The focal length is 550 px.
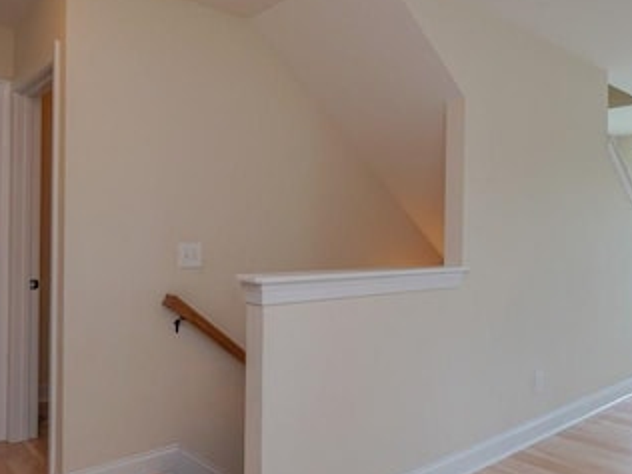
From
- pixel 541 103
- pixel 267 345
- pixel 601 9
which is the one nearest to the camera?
pixel 267 345

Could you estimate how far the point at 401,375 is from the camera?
2509 mm

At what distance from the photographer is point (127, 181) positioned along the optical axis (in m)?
2.78

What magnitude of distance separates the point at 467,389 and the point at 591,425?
1.23 metres

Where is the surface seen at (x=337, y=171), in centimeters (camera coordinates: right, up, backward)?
(16, 42, -354)

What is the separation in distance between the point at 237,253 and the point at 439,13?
165 centimetres

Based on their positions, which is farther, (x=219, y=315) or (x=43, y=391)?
(x=43, y=391)

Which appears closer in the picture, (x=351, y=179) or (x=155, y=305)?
(x=155, y=305)

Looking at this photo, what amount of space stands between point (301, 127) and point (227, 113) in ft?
1.58

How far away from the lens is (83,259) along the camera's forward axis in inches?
105

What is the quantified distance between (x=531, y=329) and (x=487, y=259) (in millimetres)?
619

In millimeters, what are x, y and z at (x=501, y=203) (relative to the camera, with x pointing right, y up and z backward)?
(1047, 191, -2954)

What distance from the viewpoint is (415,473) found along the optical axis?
8.40ft

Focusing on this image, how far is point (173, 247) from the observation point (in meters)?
2.93

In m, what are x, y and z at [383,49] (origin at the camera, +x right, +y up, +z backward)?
(0.36, 0.96, -2.77)

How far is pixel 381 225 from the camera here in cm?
378

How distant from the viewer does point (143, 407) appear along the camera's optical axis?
112 inches

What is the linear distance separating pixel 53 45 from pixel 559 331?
10.4 ft

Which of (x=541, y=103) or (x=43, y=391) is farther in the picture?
(x=43, y=391)

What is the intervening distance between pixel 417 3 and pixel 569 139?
60.5 inches

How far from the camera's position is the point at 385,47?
9.04 ft

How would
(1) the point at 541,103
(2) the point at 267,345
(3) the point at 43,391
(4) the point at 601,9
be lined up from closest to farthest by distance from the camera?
(2) the point at 267,345, (4) the point at 601,9, (1) the point at 541,103, (3) the point at 43,391

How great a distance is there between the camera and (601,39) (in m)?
3.10
